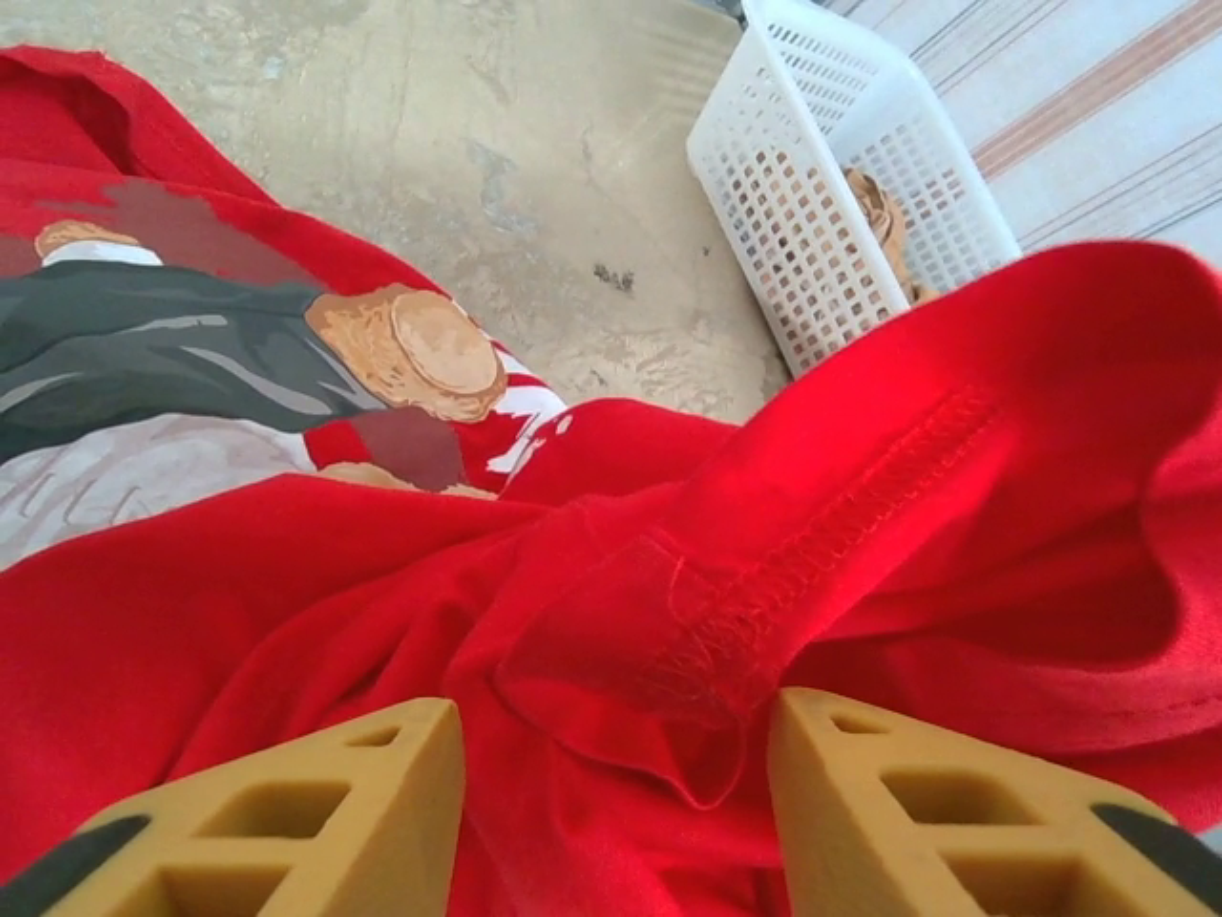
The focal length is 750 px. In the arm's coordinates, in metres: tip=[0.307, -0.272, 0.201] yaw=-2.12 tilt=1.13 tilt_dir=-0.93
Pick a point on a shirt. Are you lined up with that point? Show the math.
Shirt: pixel (764, 591)
Where the gripper would land if it went straight down: (224, 820)
Offset right in the picture ≈ 0.013 m
Offset up in the picture ≈ 0.016 m
Picture right, in the arm's axes = (cos(yaw), sin(yaw)) = (cos(-2.12), sin(-2.12)) = (-0.522, -0.853)
Picture up, in the arm's axes = (-sin(yaw), cos(yaw)) = (0.853, -0.522)
Move = offset right · picture right + offset up · picture up = 0.013 · (-0.522, -0.853) + 0.016 · (0.853, -0.522) = (0.007, -0.019) m
Target = tip + move = (0.307, -0.272) + (0.007, -0.019) = (0.314, -0.291) m
Length of the move = √(0.007² + (-0.019)²) = 0.02025 m
Lined up (within 0.02 m)? 0.02025 ≥ 0.02, so no
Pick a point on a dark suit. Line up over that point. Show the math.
Dark suit: pixel (210, 363)
Where the gripper would land if it went straight down: (224, 820)
Offset right in the picture ≈ -0.046 m
Offset up in the picture ≈ 0.118 m
Picture right, in the arm's axes = (cos(yaw), sin(yaw)) = (cos(-2.12), sin(-2.12)) = (-0.522, -0.853)
Picture up, in the arm's axes = (-sin(yaw), cos(yaw)) = (0.853, -0.522)
Move = offset right · picture right + offset up · picture up = -0.046 · (-0.522, -0.853) + 0.118 · (0.853, -0.522) = (0.125, -0.022) m
Target = tip + move = (0.307, -0.272) + (0.125, -0.022) = (0.432, -0.294) m
Length of the move = √(0.125² + (-0.022)²) = 0.127 m
Lined up already (within 0.02 m)? 0.127 ≥ 0.02, so no
